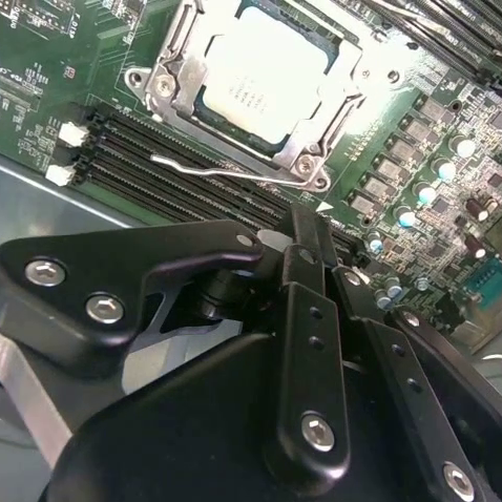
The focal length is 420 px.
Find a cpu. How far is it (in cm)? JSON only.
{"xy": [273, 71], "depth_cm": 17.0}
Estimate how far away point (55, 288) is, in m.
0.069
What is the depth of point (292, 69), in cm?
17.0
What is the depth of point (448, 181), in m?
0.204
